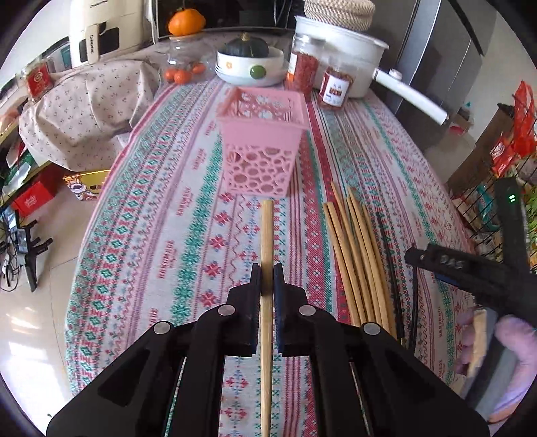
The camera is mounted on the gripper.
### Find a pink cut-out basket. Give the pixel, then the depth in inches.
x=263, y=141, 7 in

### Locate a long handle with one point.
x=412, y=96

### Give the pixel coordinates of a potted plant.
not in view

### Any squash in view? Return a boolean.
true

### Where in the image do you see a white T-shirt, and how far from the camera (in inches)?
no white T-shirt visible

